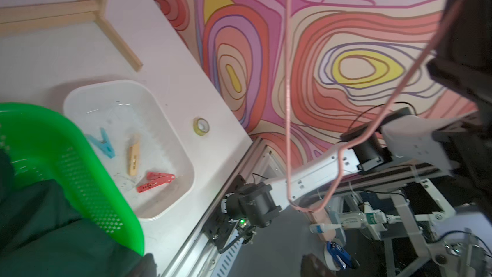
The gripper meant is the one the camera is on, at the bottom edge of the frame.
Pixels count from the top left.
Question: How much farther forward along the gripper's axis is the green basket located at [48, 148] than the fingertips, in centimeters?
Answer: 20.2 centimetres

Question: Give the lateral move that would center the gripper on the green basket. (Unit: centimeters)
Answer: left 26.8 centimetres

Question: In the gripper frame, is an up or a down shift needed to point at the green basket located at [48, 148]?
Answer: down

